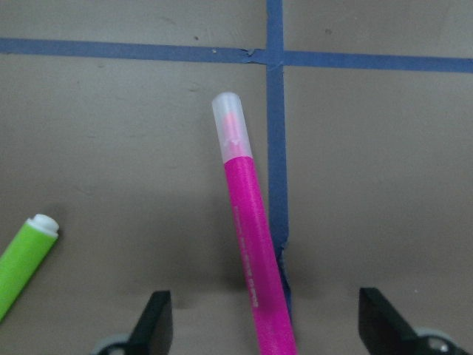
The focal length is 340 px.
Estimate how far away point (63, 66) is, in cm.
19.4
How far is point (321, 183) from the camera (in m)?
0.183
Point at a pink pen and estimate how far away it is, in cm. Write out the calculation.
Location: (275, 334)
Endpoints: (235, 228), (267, 221)
Span in pixels = √((267 − 235)² + (228 − 221)²) = 33 px
Real span ≈ 1.5 cm
Distance = focal length × real span / span in pixels = 340 × 1.5 / 33 = 15.5 cm
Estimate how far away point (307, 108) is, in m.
0.195
